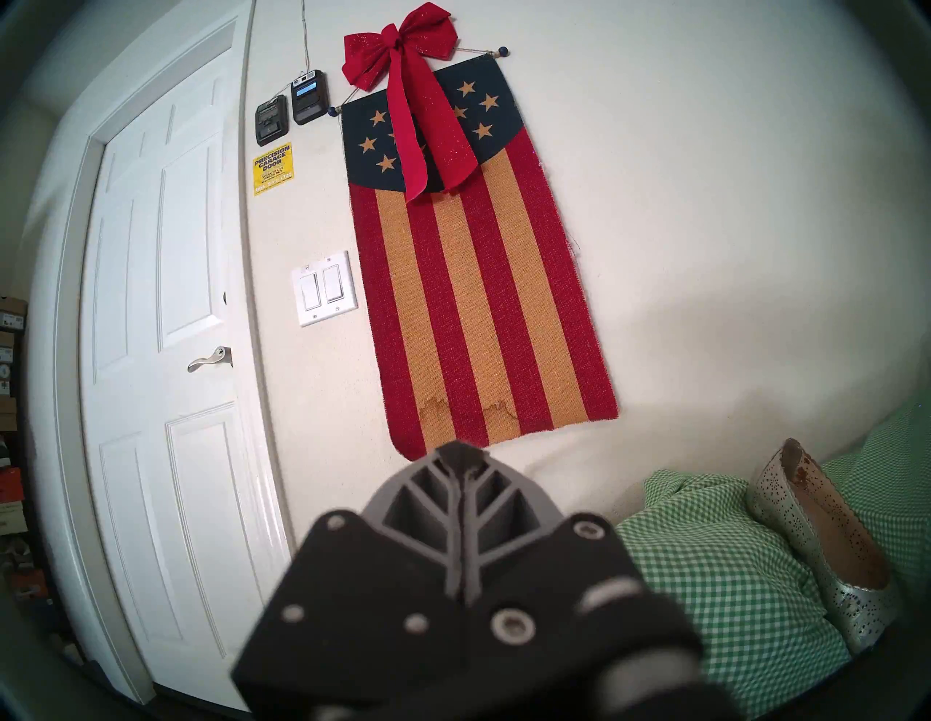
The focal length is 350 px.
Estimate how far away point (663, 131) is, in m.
0.545
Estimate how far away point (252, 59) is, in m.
0.775
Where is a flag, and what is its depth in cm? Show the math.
Pixel: (489, 354)
Edges: (365, 291), (564, 231)
Size in pixels = sqrt((564 - 365)^2 + (291 - 231)^2) = 208 px
Physical size: about 34.1 cm
Distance = focal length * physical size / size in pixels = 350 * 34.1 / 208 = 57.4 cm
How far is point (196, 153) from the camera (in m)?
0.832
